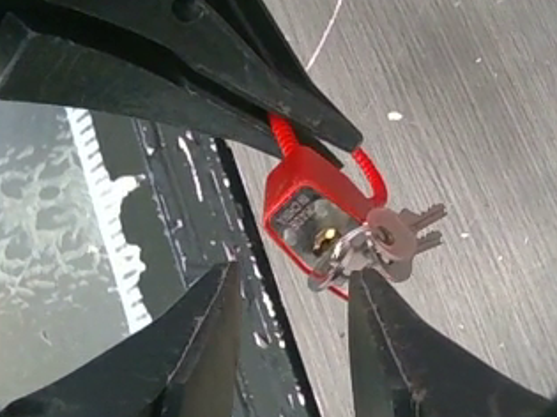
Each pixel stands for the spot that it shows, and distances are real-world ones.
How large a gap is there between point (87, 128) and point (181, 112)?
0.355 m

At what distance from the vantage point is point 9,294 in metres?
0.602

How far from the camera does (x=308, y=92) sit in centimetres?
23.3

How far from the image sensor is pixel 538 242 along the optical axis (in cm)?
35.2

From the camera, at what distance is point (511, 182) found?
36.0cm

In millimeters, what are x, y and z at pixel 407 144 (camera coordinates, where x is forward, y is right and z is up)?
(394, 74, 37)

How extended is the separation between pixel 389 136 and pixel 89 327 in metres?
0.288

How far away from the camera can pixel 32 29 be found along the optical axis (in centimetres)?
17.3

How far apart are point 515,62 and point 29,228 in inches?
16.26

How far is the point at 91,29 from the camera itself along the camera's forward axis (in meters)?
0.191

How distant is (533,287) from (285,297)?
0.509 feet

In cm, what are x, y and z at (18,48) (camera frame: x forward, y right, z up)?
(17.4, -6.5, 4.0)

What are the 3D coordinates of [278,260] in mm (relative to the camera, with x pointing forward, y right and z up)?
(446, 0, -33)

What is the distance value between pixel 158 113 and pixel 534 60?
22.5cm

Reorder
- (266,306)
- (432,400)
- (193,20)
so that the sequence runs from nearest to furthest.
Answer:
(432,400) → (193,20) → (266,306)

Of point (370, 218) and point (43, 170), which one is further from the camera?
point (43, 170)

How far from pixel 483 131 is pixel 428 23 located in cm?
7.0

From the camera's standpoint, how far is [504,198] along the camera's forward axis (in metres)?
0.362

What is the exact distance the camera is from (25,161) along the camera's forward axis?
1.935 feet

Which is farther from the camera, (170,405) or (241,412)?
(241,412)

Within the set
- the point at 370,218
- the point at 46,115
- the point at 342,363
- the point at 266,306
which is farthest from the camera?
the point at 46,115

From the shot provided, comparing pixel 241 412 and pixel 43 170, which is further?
pixel 43 170

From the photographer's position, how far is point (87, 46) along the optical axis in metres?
0.185
